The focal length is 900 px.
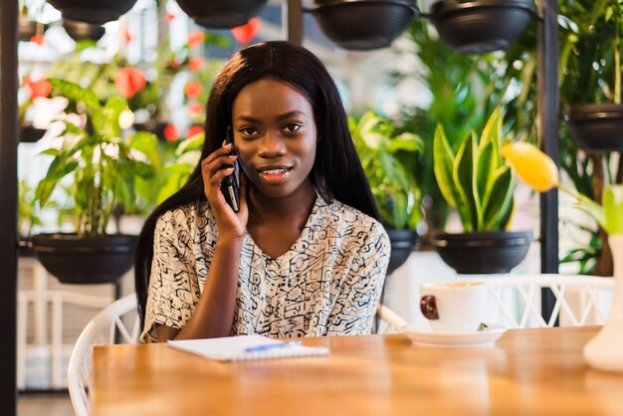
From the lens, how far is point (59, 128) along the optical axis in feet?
17.7

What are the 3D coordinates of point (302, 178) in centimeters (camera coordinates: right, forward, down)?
(-2, 182, -6)

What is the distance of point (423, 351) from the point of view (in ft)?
4.02

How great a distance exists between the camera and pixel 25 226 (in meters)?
4.52

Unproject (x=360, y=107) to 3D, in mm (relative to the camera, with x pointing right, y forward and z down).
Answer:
(363, 6664, -738)

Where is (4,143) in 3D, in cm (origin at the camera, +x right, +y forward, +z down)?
(-76, 222, -16)

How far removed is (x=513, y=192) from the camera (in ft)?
9.03

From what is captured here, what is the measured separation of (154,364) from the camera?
1132mm

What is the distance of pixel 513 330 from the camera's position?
4.63ft

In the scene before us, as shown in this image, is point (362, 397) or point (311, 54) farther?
point (311, 54)

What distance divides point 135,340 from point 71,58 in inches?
130

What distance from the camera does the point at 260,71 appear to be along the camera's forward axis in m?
1.81

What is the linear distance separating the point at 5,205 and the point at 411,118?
274 centimetres

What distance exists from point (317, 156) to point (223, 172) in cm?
29

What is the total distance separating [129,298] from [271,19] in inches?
225

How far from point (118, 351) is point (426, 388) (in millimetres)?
469

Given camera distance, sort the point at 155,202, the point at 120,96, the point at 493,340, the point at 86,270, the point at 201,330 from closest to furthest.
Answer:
the point at 493,340 → the point at 201,330 → the point at 86,270 → the point at 155,202 → the point at 120,96

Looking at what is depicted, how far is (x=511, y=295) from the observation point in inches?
146

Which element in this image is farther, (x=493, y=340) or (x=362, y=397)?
(x=493, y=340)

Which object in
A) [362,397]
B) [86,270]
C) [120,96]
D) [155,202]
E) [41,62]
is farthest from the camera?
[41,62]

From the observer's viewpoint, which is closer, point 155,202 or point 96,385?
point 96,385

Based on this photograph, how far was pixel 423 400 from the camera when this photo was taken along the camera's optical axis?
0.90 metres

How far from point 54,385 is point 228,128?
2.80 m
